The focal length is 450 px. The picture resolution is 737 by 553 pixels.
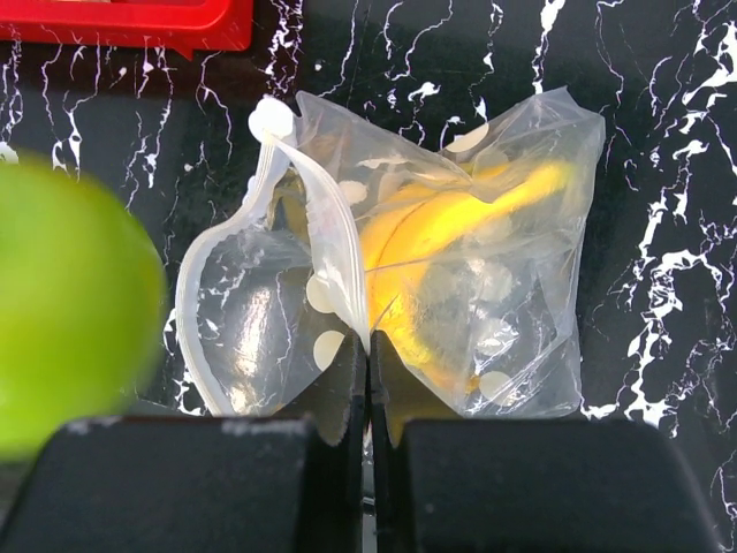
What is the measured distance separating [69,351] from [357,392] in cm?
6.8

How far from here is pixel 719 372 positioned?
12.69 inches

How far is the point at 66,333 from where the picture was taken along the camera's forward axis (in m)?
0.103

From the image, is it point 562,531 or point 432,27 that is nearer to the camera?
point 562,531

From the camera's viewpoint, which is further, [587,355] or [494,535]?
[587,355]

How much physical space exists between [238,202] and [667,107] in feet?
1.034

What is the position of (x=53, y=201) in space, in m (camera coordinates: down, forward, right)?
(-0.020, 0.109, -0.078)

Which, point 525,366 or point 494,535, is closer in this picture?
point 494,535

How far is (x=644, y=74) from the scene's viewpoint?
308 millimetres

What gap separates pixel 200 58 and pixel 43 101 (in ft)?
0.449

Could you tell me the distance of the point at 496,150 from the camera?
1.055 feet

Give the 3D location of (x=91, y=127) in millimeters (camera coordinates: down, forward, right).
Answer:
(-122, 355, -224)

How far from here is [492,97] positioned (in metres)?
0.321

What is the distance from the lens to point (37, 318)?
9.9 centimetres

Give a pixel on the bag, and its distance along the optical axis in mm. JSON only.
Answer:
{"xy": [461, 288], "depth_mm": 318}

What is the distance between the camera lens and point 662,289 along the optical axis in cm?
32.1

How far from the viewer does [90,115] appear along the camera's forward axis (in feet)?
1.161

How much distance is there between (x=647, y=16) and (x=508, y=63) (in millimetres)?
97
